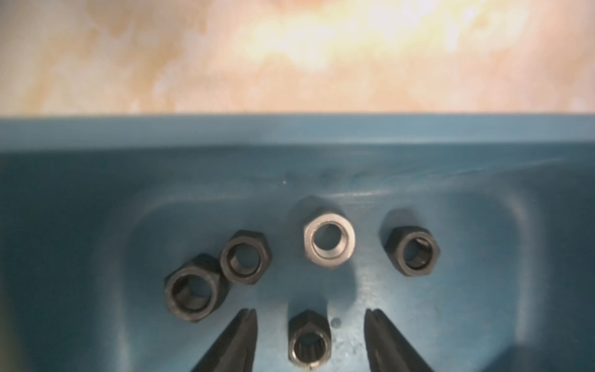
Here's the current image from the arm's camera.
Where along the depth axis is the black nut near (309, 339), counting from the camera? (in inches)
Approximately 4.1 inches.

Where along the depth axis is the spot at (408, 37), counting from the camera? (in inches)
Approximately 3.8 inches.

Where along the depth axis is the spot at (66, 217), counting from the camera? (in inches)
Approximately 3.0 inches.

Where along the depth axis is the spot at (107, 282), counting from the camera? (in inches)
Approximately 3.7 inches.

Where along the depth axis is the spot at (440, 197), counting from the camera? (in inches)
Approximately 4.1 inches.

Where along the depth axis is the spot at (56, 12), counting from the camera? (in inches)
Approximately 3.4 inches.

